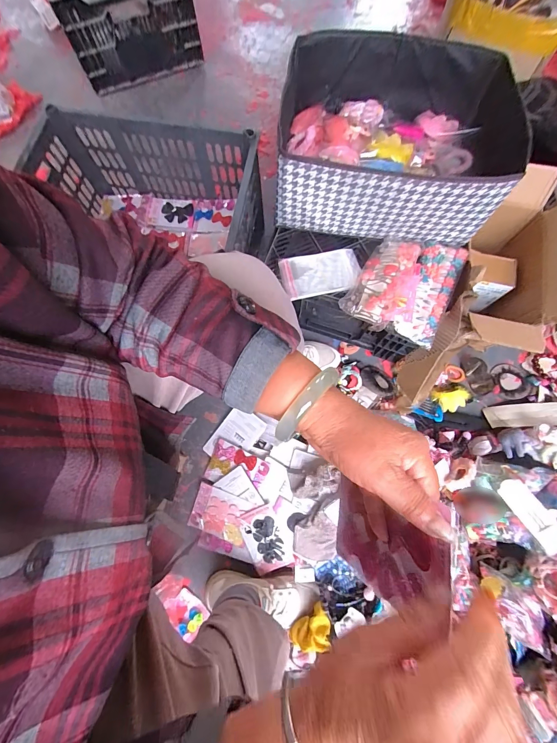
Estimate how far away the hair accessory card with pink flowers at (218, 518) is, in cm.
67.6
